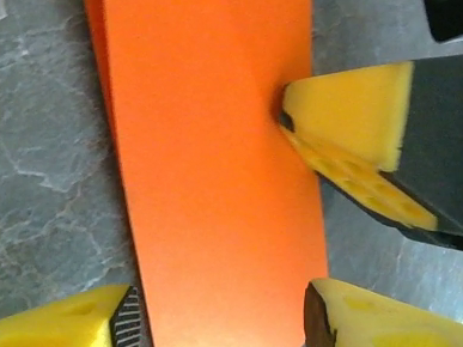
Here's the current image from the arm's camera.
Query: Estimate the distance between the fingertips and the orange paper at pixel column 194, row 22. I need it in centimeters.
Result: 7.0 cm, roughly.
